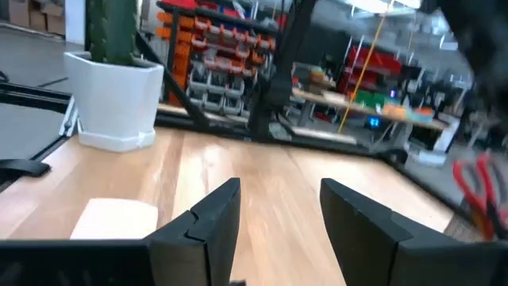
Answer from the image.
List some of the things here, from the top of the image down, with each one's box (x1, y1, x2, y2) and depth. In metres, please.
1. green cactus: [87, 0, 137, 66], 0.369 m
2. cardboard box: [29, 10, 47, 31], 4.803 m
3. cardboard box: [47, 14, 66, 36], 4.866 m
4. white hexagonal pot: [64, 52, 164, 152], 0.389 m
5. gray plastic bin: [189, 67, 210, 91], 2.083 m
6. gray plastic bin: [207, 71, 227, 94], 2.134 m
7. gray plastic bin: [186, 87, 206, 107], 2.128 m
8. wooden workbench: [293, 88, 448, 131], 2.403 m
9. gray plastic bin: [204, 92, 225, 112], 2.152 m
10. wooden workbench: [0, 129, 452, 286], 0.322 m
11. red scissors: [452, 153, 508, 241], 0.300 m

